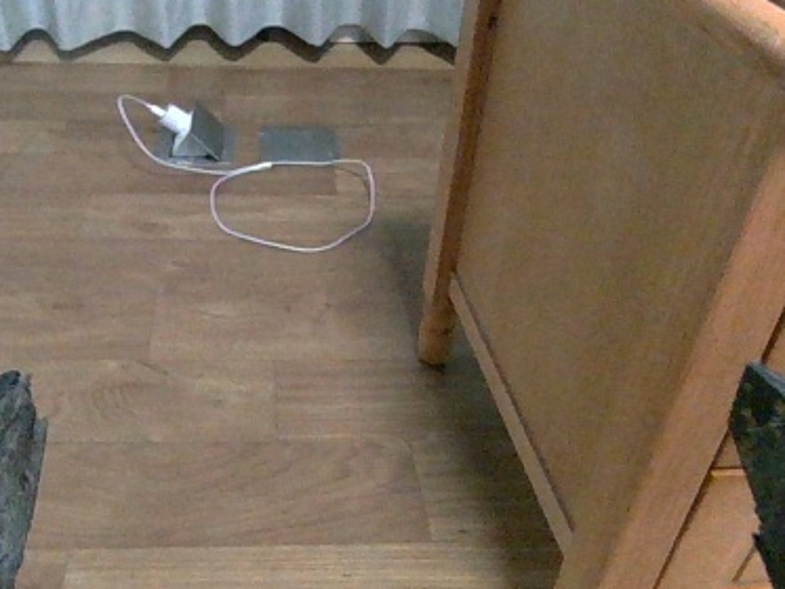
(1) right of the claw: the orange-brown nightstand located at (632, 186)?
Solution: Yes.
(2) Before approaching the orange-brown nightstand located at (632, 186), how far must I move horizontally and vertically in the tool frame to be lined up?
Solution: Right: 174 millimetres, down: 133 millimetres.
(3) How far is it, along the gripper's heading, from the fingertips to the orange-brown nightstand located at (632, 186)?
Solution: 328 millimetres.
